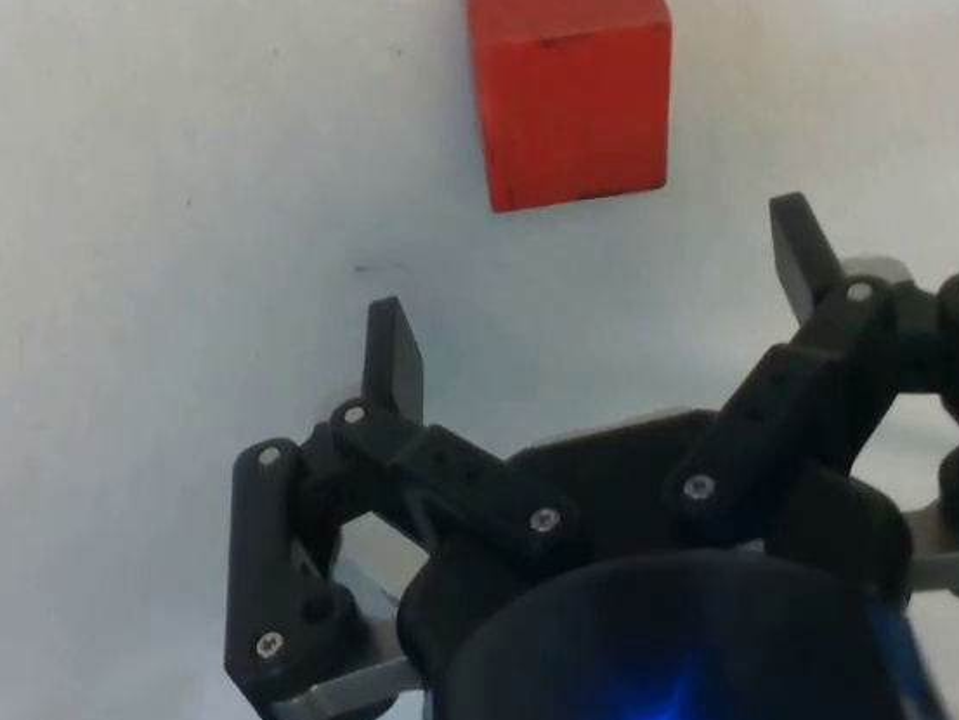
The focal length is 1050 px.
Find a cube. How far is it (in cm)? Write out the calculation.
Pixel: (569, 91)
Edge pixels: (477, 98), (669, 81)
Size in the image = √((669 − 477)² + (98 − 81)²) = 193 px
Physical size ≈ 4.9 cm
Distance from the camera = focal length × physical size ÷ size in the image = 1050 × 4.9 ÷ 193 = 26.7 cm
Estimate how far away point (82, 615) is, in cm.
49.8
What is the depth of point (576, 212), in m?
0.355
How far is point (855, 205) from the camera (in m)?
0.364
